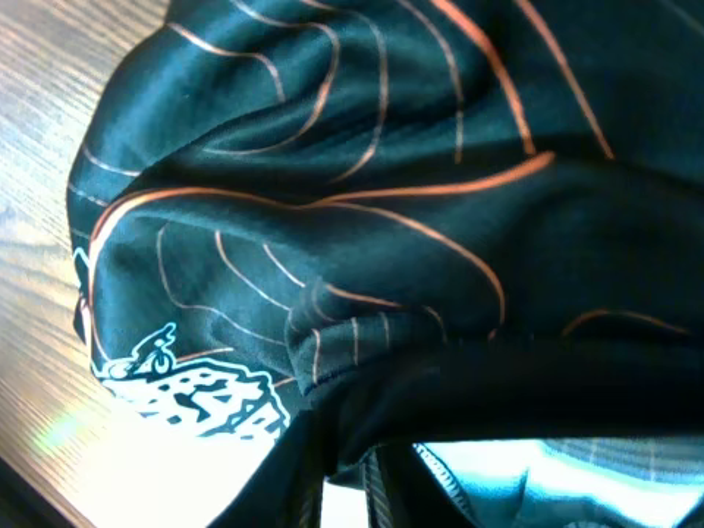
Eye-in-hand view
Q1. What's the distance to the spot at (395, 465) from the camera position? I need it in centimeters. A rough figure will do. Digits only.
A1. 7

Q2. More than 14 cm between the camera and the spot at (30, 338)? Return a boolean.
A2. true

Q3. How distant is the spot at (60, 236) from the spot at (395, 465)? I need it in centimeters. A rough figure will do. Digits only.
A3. 19

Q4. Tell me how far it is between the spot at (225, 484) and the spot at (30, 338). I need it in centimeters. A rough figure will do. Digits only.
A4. 13

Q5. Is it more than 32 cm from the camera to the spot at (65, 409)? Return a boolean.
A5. false

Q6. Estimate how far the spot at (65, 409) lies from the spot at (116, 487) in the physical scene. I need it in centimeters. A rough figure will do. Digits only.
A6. 5

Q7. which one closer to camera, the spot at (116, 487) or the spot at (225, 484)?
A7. spot at (225, 484)

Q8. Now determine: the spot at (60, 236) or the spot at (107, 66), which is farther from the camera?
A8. spot at (60, 236)

